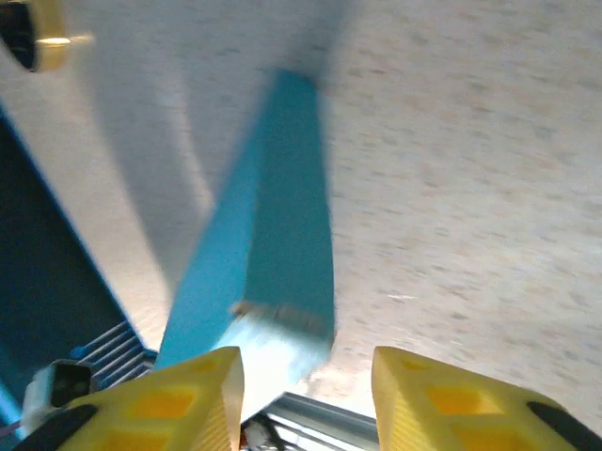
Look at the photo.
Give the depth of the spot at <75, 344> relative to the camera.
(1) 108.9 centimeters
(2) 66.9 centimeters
2

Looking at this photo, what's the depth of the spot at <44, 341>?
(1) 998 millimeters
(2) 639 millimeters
2

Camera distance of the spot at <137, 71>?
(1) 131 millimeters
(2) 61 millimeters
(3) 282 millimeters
3

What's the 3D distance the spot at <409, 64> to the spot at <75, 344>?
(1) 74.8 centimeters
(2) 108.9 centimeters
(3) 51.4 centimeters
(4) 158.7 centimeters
1

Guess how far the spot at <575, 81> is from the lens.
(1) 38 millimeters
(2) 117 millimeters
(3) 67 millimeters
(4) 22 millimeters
2

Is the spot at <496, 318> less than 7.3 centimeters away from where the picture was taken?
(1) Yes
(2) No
2

